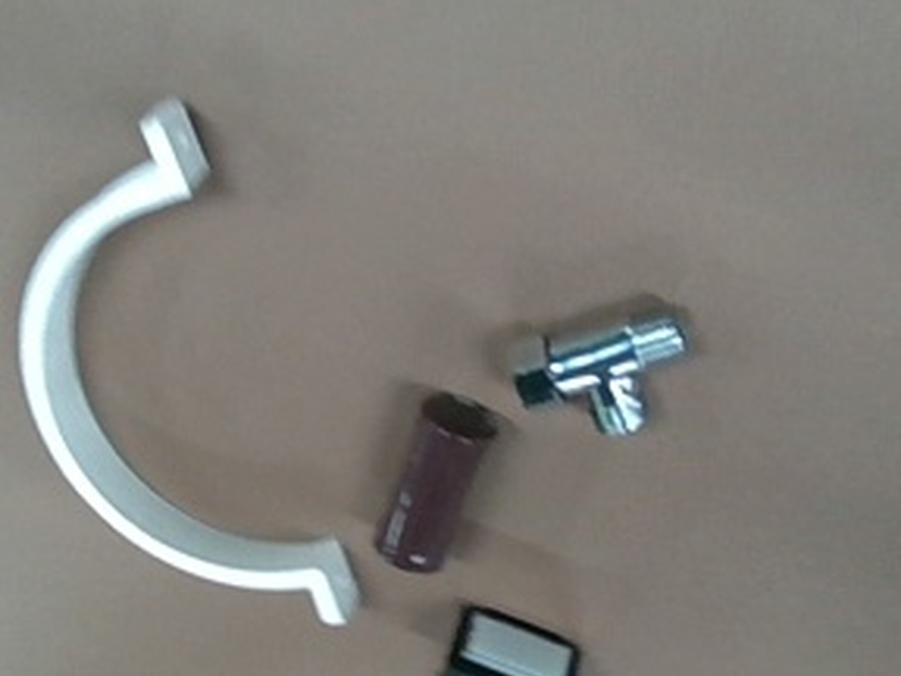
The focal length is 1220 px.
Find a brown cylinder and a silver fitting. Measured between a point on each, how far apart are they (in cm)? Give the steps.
Brown cylinder: pixel (442, 483), depth: about 42.9 cm
Silver fitting: pixel (605, 364), depth: about 40.9 cm
Offset across the image: about 6.9 cm
Depth offset = 42.9 - 40.9 = 2.0 cm
Distance = sqrt(offset across the image^2 + depth offset^2) = sqrt(6.9^2 + 2.0^2) = 7.2 cm
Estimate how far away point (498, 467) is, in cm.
45.3
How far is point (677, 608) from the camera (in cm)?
46.6
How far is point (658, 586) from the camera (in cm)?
46.4
